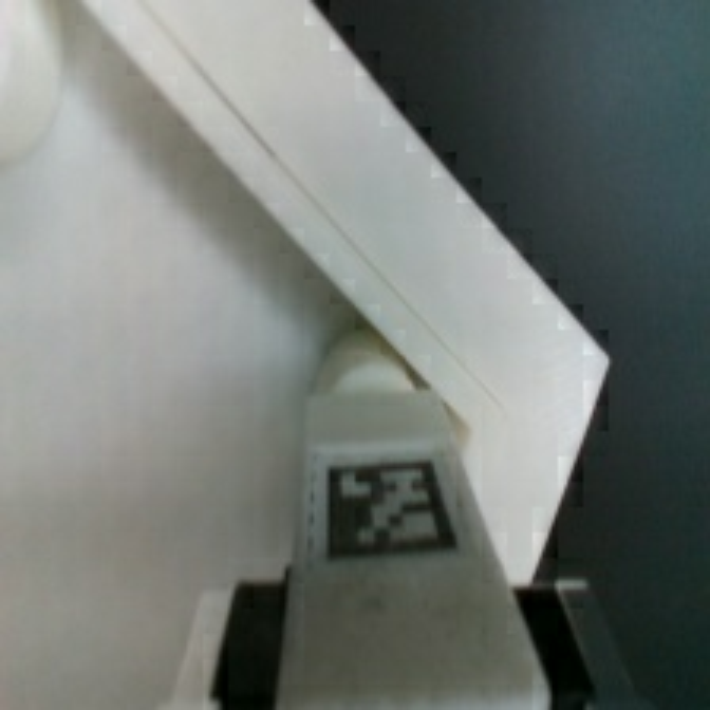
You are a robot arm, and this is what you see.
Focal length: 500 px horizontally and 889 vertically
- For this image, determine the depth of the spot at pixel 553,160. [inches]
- Roughly 6.0 in.
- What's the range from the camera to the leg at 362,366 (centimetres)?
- Roughly 13.2 cm.
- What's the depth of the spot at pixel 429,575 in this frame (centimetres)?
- Around 7.2 cm.
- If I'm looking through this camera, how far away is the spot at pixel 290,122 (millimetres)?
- Around 117 mm.
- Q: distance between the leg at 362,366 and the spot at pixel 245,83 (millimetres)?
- Roughly 49 mm in a straight line.
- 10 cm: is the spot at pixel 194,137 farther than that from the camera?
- yes
